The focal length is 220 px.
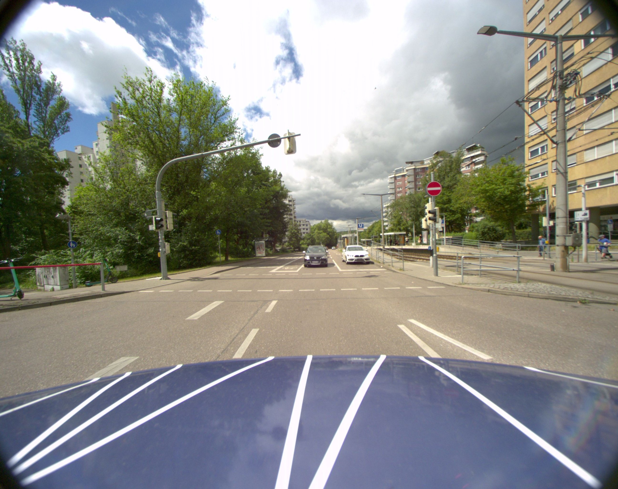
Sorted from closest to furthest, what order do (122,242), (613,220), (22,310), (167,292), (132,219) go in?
(22,310)
(167,292)
(122,242)
(132,219)
(613,220)

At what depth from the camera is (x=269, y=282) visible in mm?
9799

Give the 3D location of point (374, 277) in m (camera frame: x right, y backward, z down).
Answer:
(3.01, -10.12, 1.43)

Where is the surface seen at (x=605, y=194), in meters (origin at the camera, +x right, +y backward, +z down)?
(27.37, -20.12, -4.80)

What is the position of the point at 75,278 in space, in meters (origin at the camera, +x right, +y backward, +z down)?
(-15.11, -13.96, 2.01)

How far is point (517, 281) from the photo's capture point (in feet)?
26.6

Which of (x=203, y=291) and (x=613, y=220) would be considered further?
(x=613, y=220)

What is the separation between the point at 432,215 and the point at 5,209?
70.4 meters

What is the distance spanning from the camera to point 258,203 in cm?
2415

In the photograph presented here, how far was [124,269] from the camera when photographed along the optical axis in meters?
14.0

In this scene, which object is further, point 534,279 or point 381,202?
point 381,202

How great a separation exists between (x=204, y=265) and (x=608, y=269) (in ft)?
76.9

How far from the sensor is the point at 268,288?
8.37 m

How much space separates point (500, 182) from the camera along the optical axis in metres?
28.1

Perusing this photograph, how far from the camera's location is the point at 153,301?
6704mm

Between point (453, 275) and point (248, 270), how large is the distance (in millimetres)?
11956

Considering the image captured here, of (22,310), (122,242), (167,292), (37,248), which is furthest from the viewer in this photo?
(37,248)

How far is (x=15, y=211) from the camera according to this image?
20347 mm

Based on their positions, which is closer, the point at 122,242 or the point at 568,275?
the point at 568,275

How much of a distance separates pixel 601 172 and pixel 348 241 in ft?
100

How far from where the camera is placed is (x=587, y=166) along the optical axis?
21.5m

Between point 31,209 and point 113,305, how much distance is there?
867 inches

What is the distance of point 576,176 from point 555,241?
75.4 feet
